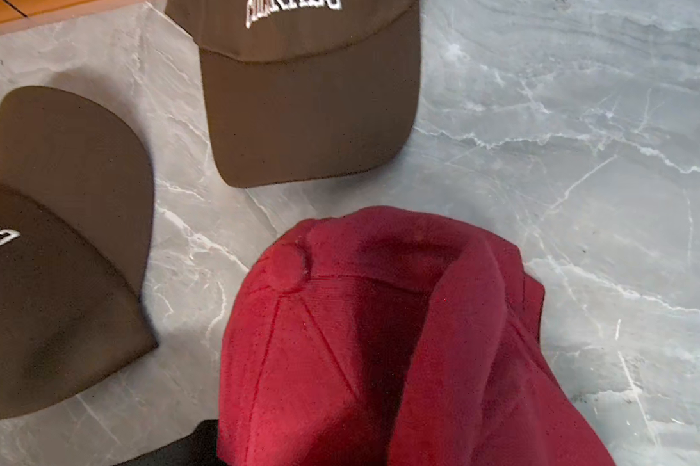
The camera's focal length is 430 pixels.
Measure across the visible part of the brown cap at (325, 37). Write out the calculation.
Real size ≈ 16.7 cm
Edges: (193, 37), (419, 37)
Size in the image = 419 - 193 = 226 px
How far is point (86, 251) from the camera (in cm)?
28.6
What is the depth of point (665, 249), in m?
0.266
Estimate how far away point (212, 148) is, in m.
0.315
